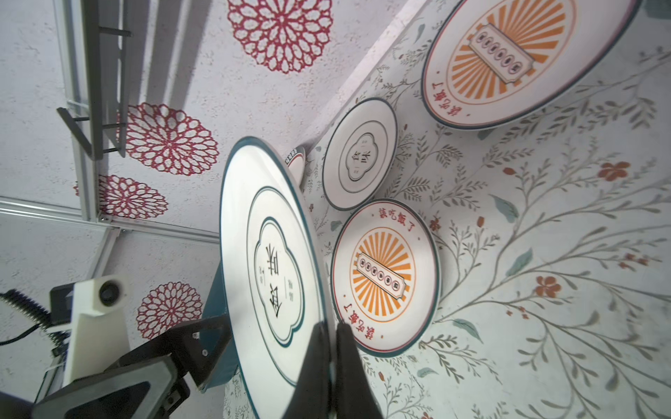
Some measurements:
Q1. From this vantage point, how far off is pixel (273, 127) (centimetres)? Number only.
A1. 56.0

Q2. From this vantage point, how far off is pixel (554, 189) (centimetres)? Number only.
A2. 19.2

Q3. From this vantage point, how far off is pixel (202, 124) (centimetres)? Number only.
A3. 52.7

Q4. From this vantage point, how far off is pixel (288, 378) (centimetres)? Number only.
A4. 14.9

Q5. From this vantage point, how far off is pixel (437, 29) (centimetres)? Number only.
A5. 33.1

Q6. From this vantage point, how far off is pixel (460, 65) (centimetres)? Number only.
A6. 28.3

